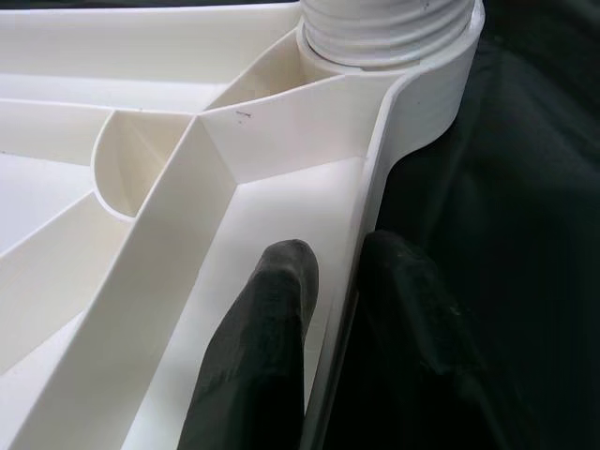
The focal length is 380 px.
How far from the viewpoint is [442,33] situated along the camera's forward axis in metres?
0.104

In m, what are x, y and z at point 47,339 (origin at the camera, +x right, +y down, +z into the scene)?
(-0.095, 0.044, 0.141)

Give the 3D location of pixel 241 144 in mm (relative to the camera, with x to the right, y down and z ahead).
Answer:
(-23, -29, 143)

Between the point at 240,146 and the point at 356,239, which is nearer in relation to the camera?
the point at 356,239

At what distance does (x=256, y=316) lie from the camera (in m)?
0.064

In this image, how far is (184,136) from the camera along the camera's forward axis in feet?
0.423

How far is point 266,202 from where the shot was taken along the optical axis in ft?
0.492

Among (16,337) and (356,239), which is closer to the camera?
(356,239)

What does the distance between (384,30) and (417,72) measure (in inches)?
0.58

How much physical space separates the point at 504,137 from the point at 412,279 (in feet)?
0.305

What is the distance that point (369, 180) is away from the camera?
9.8 centimetres

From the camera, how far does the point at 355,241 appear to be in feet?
0.295

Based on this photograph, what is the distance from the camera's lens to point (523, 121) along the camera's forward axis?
0.137 metres

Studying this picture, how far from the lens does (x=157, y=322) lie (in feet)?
0.401

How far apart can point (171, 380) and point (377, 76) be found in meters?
0.112

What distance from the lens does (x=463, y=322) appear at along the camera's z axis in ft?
0.201

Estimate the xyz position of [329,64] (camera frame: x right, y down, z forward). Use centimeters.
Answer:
(0.8, -4.9, 11.9)

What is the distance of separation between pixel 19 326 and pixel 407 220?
0.141m

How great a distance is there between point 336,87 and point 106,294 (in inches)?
3.44

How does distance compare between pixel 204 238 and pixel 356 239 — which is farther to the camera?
pixel 204 238
